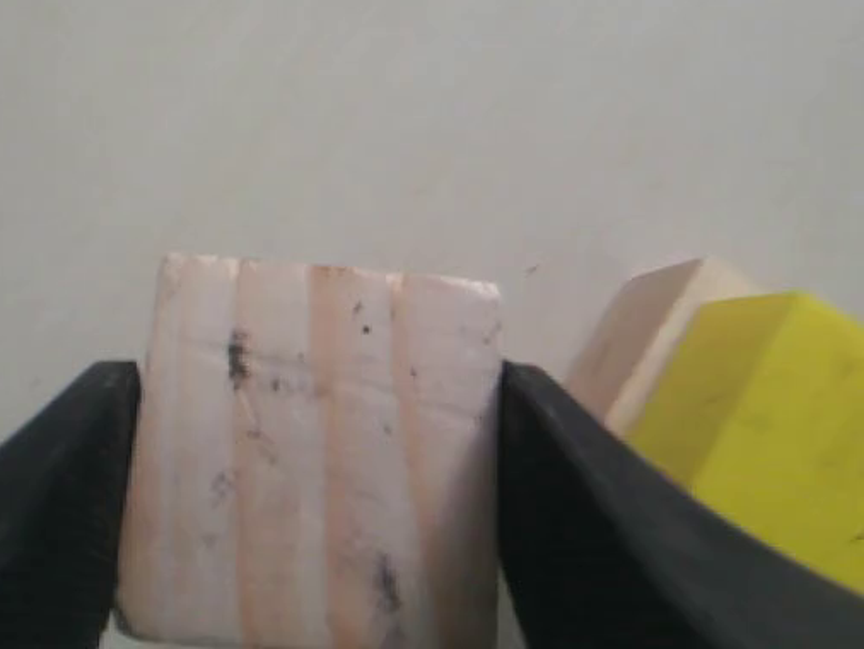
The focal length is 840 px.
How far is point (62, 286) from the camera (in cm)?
35.9
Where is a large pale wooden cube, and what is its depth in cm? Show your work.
Location: (369, 357)
Edge pixels: (136, 446), (496, 469)
Size in the image = √((496 - 136)² + (469 - 446)²) = 361 px
Physical size ≈ 4.6 cm
Distance = focal length · physical size / size in the image = 840 · 4.6 / 361 = 10.7 cm
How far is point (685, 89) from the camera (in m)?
0.353
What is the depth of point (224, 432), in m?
0.106
